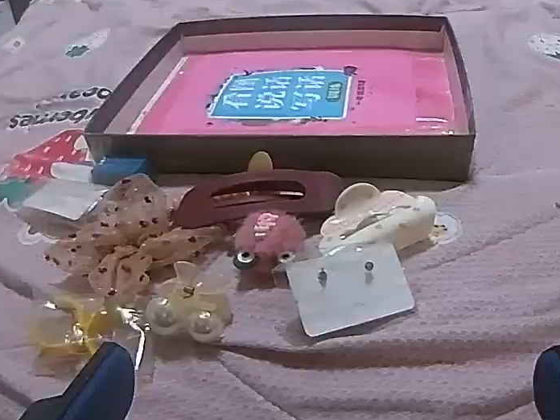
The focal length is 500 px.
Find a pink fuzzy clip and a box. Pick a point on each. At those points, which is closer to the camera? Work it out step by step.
Pink fuzzy clip: pixel (269, 237), depth ≈ 28.0 cm
Box: pixel (354, 96), depth ≈ 43.7 cm
Depths: 28.0 < 43.7
Closer: pink fuzzy clip
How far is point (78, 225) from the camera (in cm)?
31.6
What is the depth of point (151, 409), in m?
0.233
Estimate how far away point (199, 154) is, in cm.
35.4
